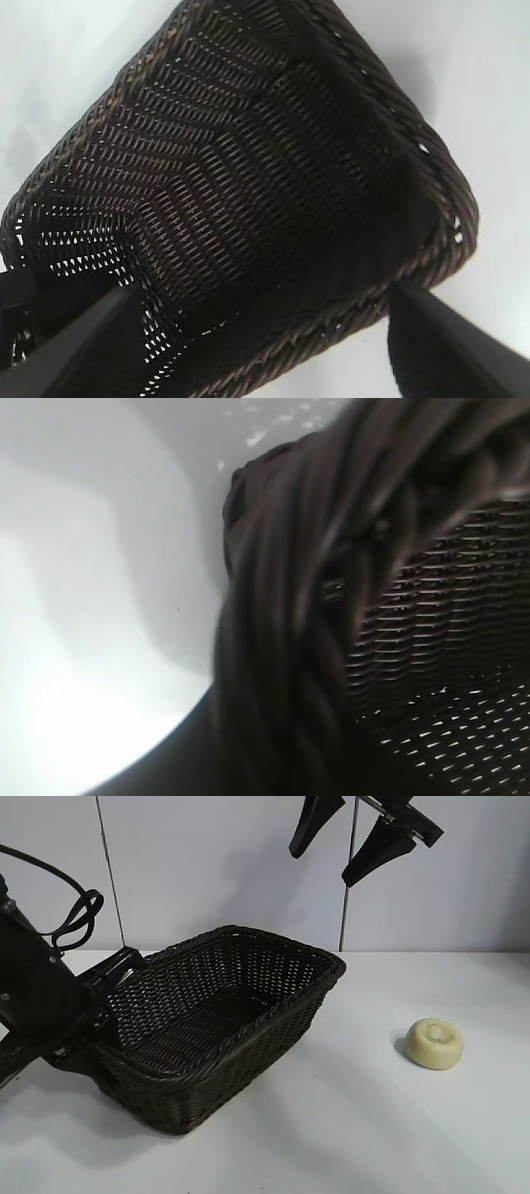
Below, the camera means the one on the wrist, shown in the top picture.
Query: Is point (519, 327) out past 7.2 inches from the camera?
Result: Yes
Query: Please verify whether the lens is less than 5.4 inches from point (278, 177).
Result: No
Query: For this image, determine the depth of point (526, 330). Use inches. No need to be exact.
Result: I'd say 11 inches.
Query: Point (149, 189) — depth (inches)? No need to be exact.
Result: About 15 inches.
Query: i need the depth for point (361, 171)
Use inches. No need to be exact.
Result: I'd say 12 inches.
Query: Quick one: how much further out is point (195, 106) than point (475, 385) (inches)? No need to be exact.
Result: Depth difference is 10 inches.
